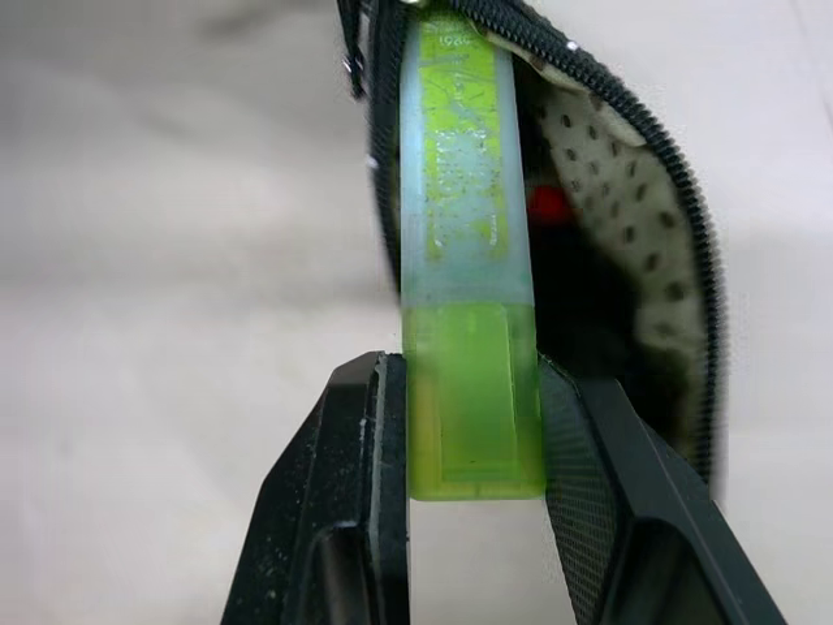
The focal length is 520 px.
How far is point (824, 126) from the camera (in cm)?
23.7
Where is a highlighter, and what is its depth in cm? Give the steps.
Location: (462, 261)
Edge pixels: (400, 259), (529, 254)
Size in pixels = sqrt((529 - 400)^2 + (259 - 254)^2) = 129 px
Physical size: about 2.4 cm
Distance from the camera = focal length * physical size / size in pixels = 520 * 2.4 / 129 = 9.7 cm
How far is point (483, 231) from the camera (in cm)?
9.5
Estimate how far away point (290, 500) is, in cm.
6.2
